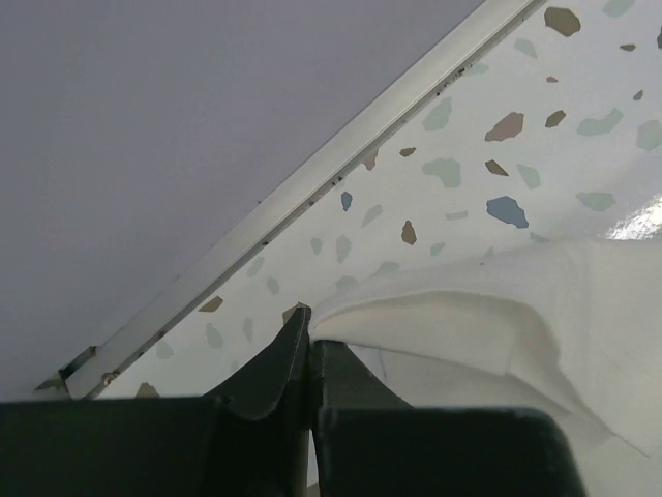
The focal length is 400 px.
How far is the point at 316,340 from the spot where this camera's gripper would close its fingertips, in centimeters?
3.7

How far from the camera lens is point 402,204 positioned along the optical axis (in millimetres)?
217

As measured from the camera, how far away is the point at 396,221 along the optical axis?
217 millimetres

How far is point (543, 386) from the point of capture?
17.1 cm

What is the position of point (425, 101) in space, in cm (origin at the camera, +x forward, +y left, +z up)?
(22.3, -4.9, 8.3)

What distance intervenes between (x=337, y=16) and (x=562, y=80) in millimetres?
116

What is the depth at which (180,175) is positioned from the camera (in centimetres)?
19.6

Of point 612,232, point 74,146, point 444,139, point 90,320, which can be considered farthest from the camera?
point 90,320

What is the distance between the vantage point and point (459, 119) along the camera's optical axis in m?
0.214

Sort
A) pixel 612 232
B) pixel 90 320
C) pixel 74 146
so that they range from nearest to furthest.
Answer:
pixel 74 146 → pixel 612 232 → pixel 90 320

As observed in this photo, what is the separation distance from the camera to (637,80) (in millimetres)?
187

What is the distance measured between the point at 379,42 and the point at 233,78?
0.076m

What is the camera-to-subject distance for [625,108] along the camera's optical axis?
0.613 ft

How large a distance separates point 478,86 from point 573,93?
46 millimetres

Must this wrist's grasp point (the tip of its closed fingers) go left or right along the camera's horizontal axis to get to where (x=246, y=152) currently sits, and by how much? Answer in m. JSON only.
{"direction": "left", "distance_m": 0.039}

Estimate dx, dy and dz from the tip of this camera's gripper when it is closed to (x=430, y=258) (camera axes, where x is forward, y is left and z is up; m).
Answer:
(0.059, -0.056, 0.021)

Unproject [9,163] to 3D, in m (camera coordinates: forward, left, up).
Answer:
(0.148, 0.122, 0.033)

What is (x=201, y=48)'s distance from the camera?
15.0cm

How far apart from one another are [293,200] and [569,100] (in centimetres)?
15.5

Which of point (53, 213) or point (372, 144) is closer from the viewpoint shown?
point (53, 213)

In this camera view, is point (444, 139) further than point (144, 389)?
No

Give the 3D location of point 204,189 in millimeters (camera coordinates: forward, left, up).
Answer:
(213, 71, 33)

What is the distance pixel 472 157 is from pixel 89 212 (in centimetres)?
18.9

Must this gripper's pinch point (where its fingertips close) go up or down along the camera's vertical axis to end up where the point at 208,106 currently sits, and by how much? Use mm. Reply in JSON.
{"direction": "up", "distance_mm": 87}

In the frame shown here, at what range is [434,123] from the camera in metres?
0.219

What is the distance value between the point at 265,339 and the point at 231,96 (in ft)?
0.431

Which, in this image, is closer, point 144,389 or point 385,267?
point 385,267
